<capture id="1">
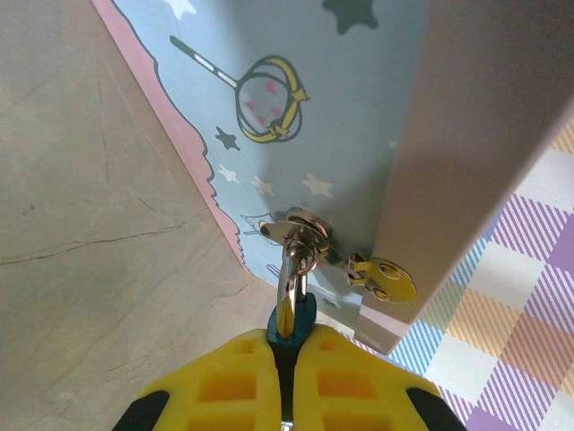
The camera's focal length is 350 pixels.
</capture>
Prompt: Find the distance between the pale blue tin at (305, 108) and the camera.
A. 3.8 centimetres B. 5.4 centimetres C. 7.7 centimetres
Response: B

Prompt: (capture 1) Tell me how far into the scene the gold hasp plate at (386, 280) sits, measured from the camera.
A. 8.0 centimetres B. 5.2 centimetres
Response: A

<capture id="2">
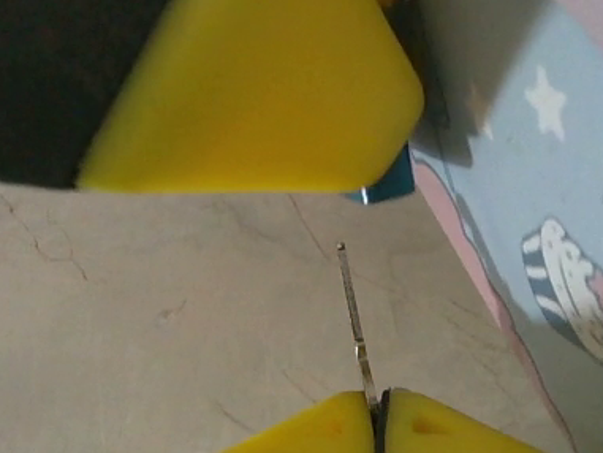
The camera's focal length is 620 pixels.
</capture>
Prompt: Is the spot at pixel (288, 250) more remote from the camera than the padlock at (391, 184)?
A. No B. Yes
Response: B

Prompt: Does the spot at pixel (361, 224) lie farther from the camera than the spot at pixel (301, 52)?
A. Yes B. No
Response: A

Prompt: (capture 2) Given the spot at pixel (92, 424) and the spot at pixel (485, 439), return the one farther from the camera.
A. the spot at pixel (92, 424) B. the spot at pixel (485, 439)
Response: A

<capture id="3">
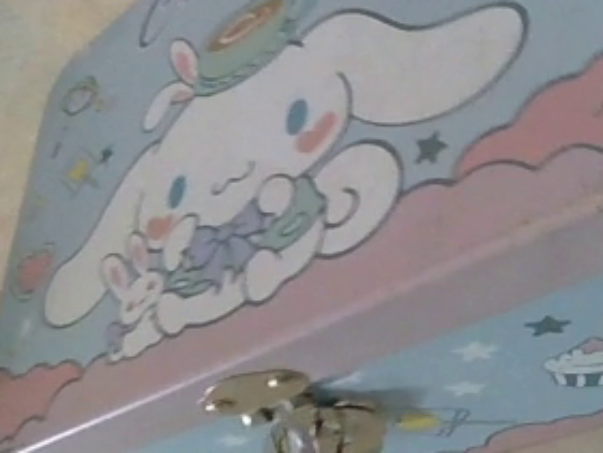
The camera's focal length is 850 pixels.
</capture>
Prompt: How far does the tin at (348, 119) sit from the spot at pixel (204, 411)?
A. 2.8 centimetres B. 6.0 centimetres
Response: B

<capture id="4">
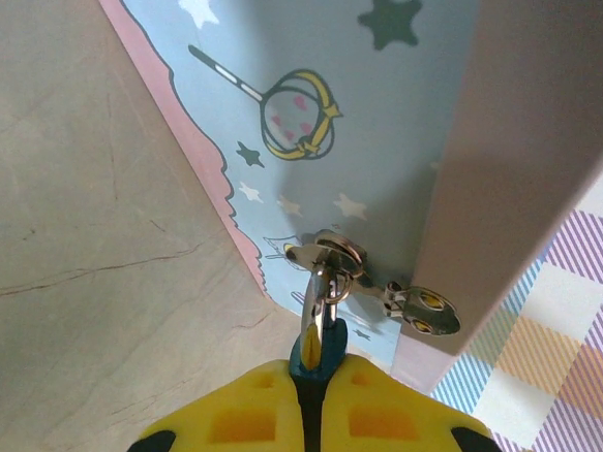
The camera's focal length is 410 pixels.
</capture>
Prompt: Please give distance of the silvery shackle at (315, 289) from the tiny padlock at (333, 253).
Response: 0.8 centimetres.

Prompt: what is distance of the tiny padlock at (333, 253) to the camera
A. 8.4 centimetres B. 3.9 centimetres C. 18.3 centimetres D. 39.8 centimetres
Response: A

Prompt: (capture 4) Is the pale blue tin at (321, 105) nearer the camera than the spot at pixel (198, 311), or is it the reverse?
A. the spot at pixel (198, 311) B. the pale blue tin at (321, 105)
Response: B

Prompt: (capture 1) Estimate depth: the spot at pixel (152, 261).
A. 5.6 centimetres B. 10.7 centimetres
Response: B

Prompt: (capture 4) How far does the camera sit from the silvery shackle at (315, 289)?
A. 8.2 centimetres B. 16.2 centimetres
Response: A

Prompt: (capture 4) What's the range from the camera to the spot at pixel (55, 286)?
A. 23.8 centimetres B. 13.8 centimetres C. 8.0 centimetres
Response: C

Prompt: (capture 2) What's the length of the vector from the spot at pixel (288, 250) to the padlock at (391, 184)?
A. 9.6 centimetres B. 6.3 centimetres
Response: A

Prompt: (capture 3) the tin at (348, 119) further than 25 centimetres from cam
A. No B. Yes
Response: A

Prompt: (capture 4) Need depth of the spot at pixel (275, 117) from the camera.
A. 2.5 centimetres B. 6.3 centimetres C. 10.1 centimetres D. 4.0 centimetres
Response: B

